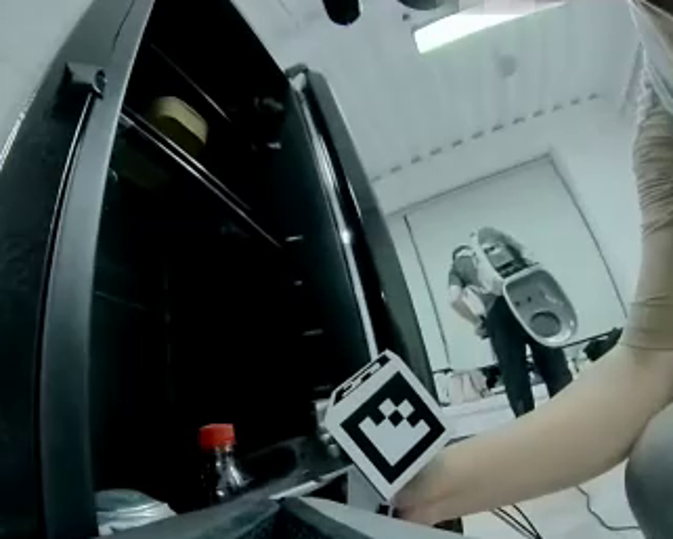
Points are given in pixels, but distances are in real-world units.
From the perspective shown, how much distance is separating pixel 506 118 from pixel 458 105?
655mm

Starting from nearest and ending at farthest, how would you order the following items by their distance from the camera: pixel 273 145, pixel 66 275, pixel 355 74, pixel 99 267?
1. pixel 66 275
2. pixel 99 267
3. pixel 273 145
4. pixel 355 74

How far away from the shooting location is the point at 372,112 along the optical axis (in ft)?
9.54

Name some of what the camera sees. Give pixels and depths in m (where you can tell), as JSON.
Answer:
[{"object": "open fridge door", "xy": [359, 259], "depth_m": 0.430}, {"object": "bottle", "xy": [216, 462], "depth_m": 0.195}, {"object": "black fridge", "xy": [32, 321]}]

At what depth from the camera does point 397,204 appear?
12.069 feet

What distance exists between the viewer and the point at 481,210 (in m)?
3.46

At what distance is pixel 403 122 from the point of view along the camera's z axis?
10.138 feet

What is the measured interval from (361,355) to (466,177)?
3588 mm

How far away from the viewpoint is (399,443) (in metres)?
0.17

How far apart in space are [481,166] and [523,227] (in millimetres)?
783

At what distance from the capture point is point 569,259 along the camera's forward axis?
296.5cm

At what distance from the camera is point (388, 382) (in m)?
0.19

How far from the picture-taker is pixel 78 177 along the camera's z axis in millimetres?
85

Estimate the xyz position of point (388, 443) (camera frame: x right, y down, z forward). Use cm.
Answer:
(3.3, 9.9, 16.6)

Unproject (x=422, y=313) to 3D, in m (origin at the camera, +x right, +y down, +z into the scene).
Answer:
(0.912, 0.445, 3.330)

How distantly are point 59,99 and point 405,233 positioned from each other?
12.228ft

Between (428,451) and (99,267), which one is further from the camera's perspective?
(99,267)

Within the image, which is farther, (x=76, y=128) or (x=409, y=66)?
(x=409, y=66)
